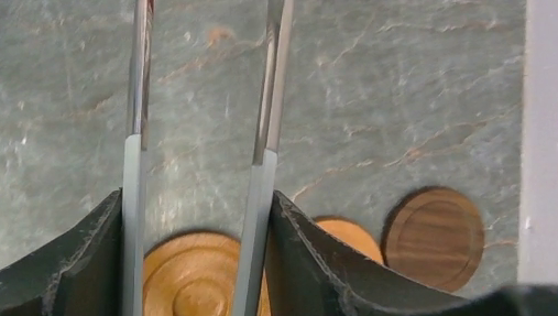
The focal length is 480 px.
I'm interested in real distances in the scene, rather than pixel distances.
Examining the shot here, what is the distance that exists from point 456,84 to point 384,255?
148 millimetres

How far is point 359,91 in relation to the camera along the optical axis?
14.80 inches

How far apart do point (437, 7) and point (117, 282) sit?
0.35 meters

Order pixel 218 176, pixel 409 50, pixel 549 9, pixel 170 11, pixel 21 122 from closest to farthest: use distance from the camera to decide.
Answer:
1. pixel 21 122
2. pixel 170 11
3. pixel 218 176
4. pixel 409 50
5. pixel 549 9

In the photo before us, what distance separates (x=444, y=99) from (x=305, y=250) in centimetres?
33.5

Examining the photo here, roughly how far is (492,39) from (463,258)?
17.9 centimetres

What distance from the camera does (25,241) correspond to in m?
0.30

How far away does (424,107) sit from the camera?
1.300 ft

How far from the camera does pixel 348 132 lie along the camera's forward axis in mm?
376

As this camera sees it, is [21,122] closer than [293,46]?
Yes

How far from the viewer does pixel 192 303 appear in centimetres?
33.7

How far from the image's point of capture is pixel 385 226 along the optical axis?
0.39 m

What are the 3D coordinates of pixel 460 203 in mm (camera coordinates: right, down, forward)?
(142, 36, 408)

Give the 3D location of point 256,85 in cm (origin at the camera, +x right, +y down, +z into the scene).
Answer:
(-1.7, -5.3, 34.7)

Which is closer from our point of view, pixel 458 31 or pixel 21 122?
pixel 21 122

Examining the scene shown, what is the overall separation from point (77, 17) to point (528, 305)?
32.2 centimetres

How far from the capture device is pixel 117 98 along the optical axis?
1.032 feet

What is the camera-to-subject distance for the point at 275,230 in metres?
0.12

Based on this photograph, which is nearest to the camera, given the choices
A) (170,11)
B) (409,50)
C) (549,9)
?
(170,11)

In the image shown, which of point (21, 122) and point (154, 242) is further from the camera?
point (154, 242)

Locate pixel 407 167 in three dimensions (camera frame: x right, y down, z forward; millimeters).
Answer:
(99, 8, 396)

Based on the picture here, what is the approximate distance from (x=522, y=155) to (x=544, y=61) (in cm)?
8.1

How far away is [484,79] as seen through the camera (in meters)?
0.41
